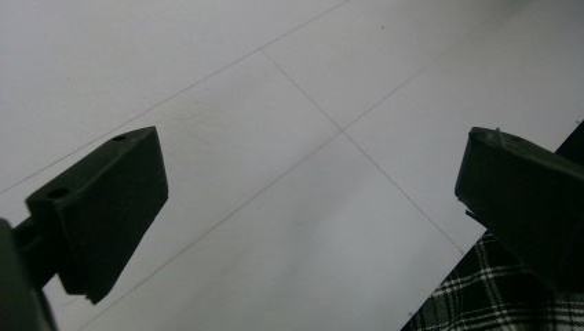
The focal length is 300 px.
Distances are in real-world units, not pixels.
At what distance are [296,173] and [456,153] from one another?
11.4 centimetres

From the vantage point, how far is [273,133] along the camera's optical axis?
0.201 metres

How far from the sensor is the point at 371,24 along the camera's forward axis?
251mm

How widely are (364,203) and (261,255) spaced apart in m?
0.071

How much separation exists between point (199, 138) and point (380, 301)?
146 mm

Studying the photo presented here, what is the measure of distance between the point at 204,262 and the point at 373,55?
19.5 cm

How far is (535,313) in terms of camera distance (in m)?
0.206

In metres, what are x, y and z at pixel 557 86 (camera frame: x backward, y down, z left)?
(-0.239, -0.064, -0.216)

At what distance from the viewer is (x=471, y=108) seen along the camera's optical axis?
22.4 cm

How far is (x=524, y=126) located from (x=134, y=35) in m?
0.303

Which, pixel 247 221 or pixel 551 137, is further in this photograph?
pixel 551 137

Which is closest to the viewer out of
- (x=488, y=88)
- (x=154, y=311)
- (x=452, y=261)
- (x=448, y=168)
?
(x=154, y=311)

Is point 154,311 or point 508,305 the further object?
point 508,305

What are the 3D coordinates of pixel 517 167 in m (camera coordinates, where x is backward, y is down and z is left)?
(-0.070, 0.001, -0.053)

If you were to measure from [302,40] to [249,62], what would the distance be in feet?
0.158

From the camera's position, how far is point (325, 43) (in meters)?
0.239

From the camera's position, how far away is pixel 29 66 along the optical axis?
20.5 centimetres

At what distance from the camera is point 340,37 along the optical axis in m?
0.243

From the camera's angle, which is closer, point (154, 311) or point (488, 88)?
point (154, 311)

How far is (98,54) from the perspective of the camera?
0.705 feet

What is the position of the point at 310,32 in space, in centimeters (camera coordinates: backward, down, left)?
(-24.3, -10.8, -1.6)

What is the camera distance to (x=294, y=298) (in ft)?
0.521

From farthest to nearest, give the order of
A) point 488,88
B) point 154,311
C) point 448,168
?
point 488,88
point 448,168
point 154,311
